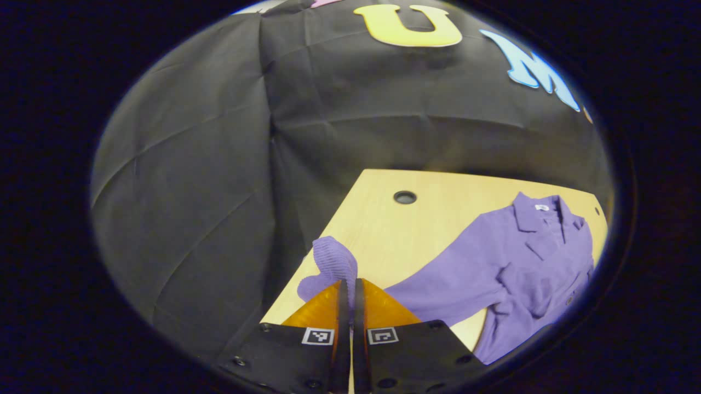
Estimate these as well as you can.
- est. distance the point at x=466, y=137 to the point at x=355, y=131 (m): 0.384
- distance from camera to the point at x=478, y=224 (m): 0.282
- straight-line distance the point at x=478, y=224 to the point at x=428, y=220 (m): 0.113
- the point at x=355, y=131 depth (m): 0.584
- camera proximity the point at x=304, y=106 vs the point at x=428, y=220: point at x=428, y=220
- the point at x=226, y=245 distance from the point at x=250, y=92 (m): 0.767
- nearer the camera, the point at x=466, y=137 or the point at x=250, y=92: point at x=466, y=137
